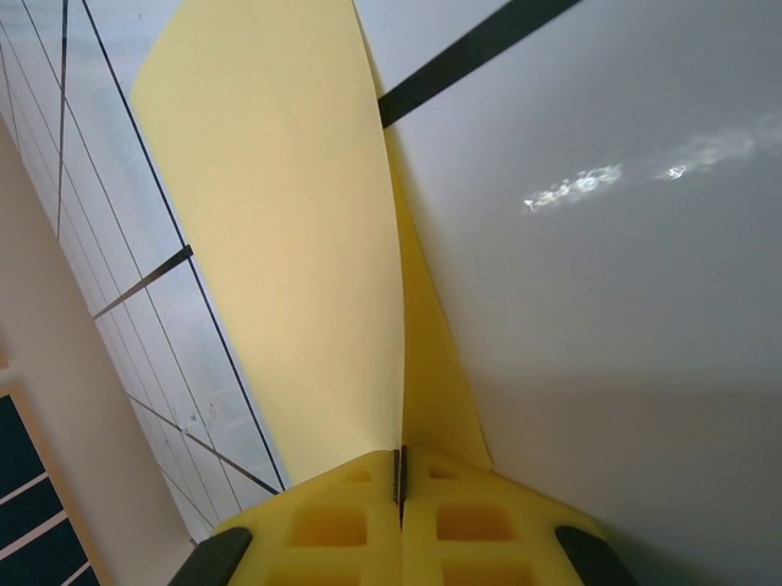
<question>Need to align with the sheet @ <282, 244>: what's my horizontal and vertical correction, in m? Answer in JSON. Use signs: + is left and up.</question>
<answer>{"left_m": 0.026, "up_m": 0.035}</answer>
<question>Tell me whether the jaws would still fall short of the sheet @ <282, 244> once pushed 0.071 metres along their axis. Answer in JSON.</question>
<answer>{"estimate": false}</answer>
